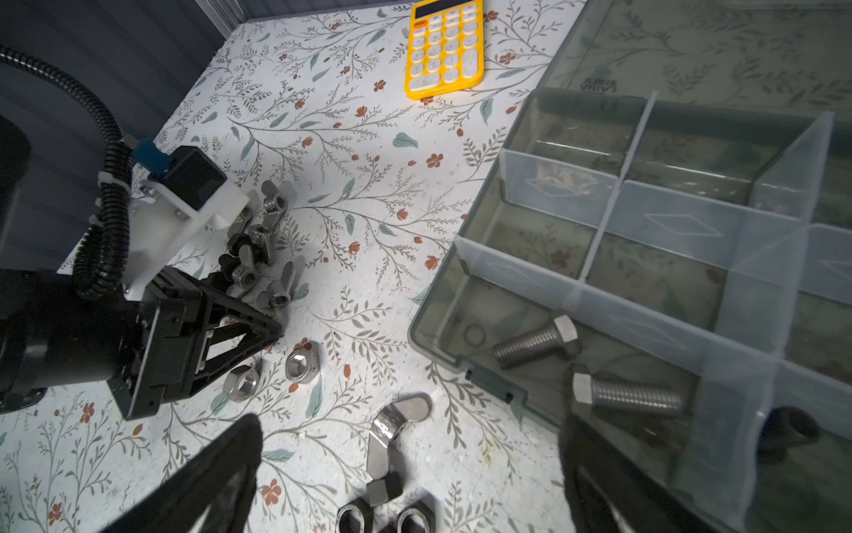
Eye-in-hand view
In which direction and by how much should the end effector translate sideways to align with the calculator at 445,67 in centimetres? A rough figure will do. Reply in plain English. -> Looks like 4 centimetres to the right.
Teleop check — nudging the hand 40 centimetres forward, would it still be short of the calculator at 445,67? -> no
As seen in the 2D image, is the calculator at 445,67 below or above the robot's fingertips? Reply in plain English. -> In the 2D image, the calculator at 445,67 is above the robot's fingertips.
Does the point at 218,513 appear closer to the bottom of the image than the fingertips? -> Yes.
